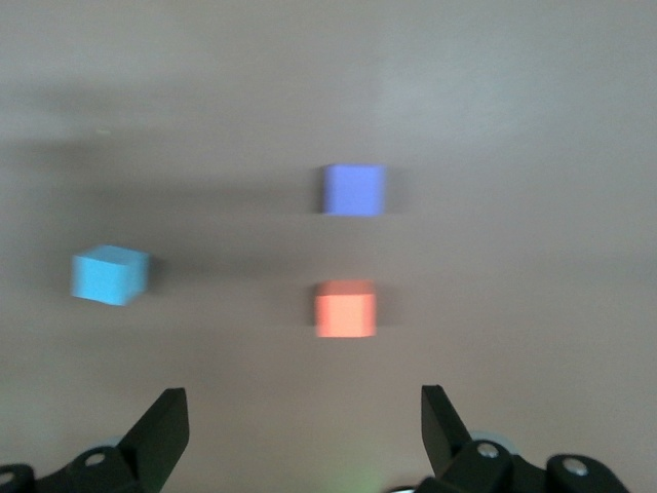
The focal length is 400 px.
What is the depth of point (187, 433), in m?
0.15
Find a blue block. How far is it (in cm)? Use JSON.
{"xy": [109, 273], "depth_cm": 53.0}
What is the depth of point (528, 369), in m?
0.61
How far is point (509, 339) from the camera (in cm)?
59.5
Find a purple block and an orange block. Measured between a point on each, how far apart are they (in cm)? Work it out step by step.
Purple block: at (354, 189), depth ≈ 48.5 cm
Orange block: at (346, 309), depth ≈ 52.7 cm
Offset in the image plane ≈ 15.3 cm
Depth offset = 52.7 - 48.5 = 4.2 cm
Total distance = √(offset in the image plane² + depth offset²) = √(15.3² + 4.2²) = 15.9 cm
